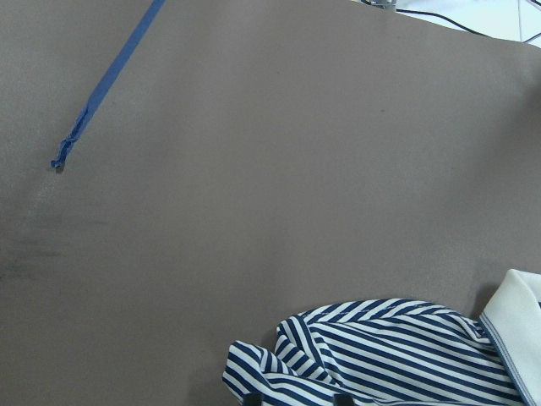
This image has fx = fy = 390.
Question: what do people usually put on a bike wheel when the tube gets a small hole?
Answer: a patch on the tube

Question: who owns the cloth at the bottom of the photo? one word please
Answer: unknown

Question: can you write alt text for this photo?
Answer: a crumpled navy and white striped cloth lies on a plain brownish-grey surface with a strip of blue tape.

Question: Report the point-to-point distance between the striped cloth at (389, 355) and the surface at (65, 285).
Answer: 19.2 cm

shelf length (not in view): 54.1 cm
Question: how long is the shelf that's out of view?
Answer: the shelf is 54.1 cm long.

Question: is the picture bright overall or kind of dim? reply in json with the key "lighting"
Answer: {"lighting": "dim"}

